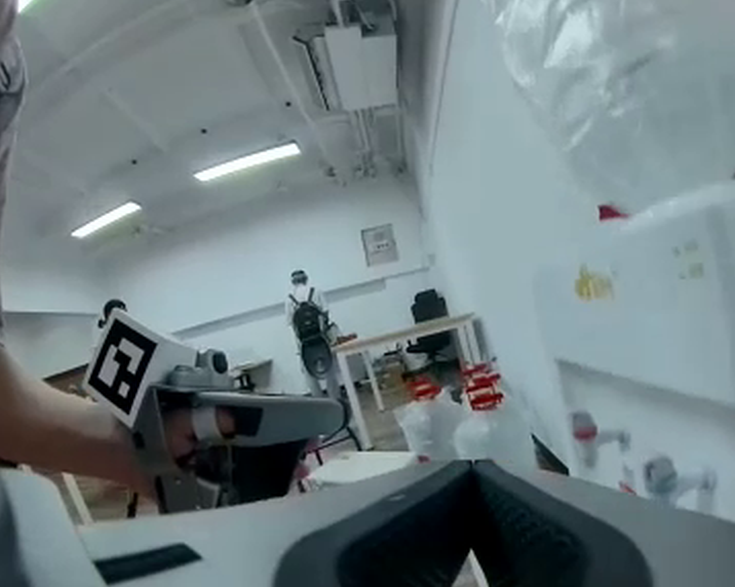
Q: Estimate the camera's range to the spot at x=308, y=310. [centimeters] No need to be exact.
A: 349
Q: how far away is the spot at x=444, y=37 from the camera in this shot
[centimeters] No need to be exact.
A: 141
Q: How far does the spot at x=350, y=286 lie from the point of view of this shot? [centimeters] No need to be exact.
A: 466
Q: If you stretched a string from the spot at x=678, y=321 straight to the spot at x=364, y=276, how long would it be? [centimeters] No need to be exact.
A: 455
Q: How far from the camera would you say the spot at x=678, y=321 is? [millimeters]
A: 112
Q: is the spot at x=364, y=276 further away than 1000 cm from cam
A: no
